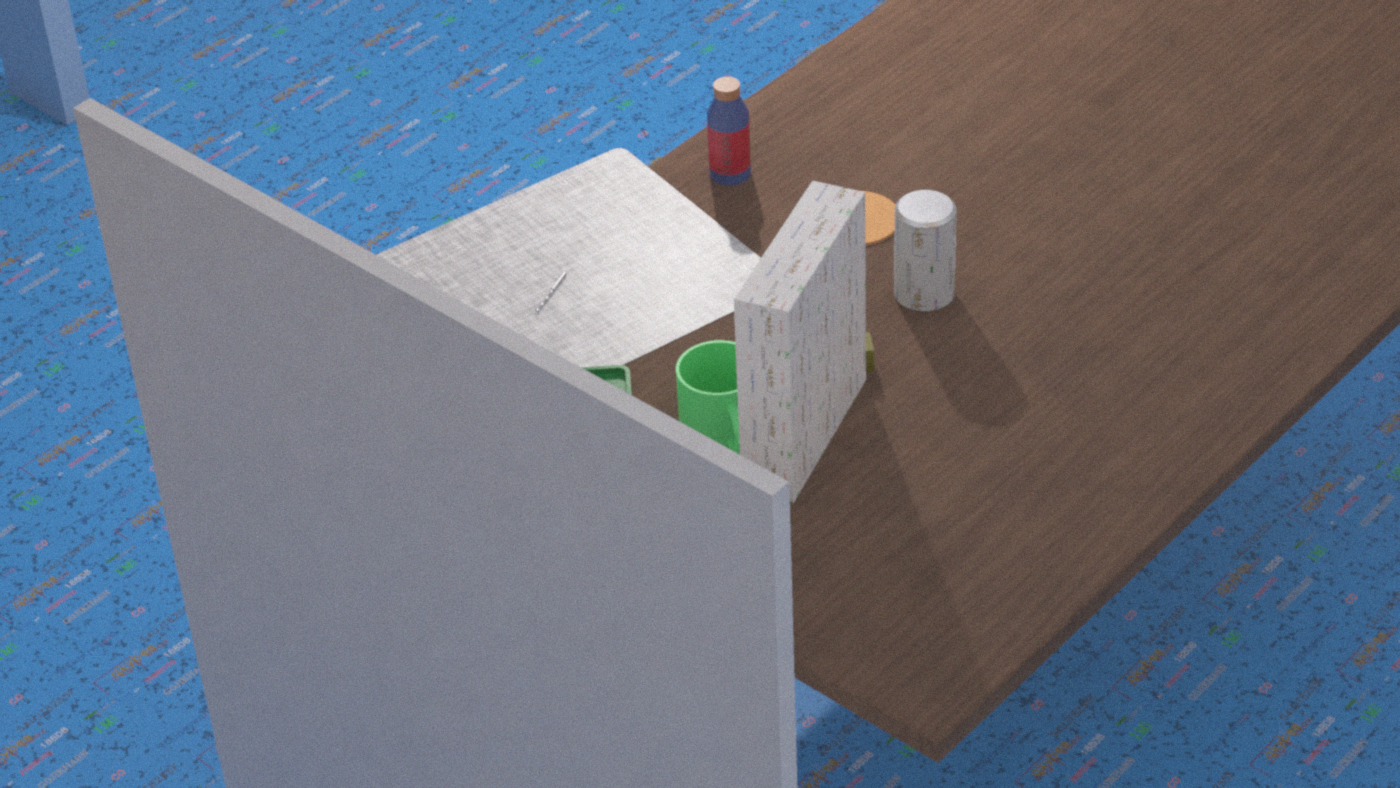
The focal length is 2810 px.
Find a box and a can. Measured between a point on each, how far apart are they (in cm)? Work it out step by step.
Box: pixel (802, 334), depth: about 272.3 cm
Can: pixel (924, 250), depth: about 299.1 cm
Difference across the image: about 16.9 cm
Depth difference = 299.1 - 272.3 = 26.8 cm
Distance = sqrt(difference across the image^2 + depth difference^2) = sqrt(16.9^2 + 26.8^2) = 31.7 cm
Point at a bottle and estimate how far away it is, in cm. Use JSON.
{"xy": [728, 134], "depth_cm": 319.5}
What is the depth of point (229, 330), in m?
2.58
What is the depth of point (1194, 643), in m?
3.52
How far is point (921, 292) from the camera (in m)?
3.03
